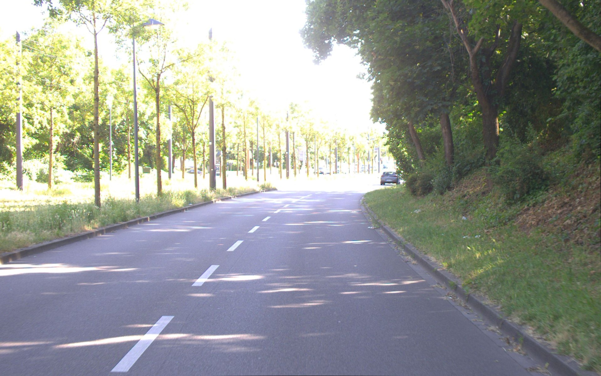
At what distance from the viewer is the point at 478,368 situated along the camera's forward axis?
27.9 ft

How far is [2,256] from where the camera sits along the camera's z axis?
1661 centimetres

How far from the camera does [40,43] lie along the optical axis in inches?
2299

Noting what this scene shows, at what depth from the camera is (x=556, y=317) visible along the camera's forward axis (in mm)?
9455

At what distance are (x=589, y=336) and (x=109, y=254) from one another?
1227 centimetres

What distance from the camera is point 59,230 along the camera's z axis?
21.6 metres

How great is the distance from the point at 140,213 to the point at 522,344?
2132 cm

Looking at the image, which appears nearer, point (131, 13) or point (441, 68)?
point (441, 68)

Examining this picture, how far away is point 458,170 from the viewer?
3499cm

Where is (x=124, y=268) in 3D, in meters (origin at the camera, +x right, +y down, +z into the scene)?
(-2.67, 1.29, 16.50)

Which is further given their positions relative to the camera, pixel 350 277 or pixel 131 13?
pixel 131 13

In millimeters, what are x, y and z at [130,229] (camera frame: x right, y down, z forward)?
(-4184, 1123, 26619)

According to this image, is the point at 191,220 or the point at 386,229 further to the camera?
the point at 191,220

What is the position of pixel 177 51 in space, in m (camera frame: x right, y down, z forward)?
(-4.70, -5.08, 41.45)

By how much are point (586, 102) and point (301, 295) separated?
37.6 ft

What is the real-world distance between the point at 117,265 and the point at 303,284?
12.5 ft

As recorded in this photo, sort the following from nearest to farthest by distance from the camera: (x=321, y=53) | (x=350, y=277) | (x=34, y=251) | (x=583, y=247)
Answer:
(x=583, y=247), (x=350, y=277), (x=34, y=251), (x=321, y=53)

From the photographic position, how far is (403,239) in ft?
74.7

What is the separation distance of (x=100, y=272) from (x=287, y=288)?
3.32m

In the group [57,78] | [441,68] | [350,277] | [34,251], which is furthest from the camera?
[57,78]

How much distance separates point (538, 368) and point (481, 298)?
3477 millimetres

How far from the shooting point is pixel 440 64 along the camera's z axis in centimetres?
2412

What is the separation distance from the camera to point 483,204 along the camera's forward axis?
951 inches
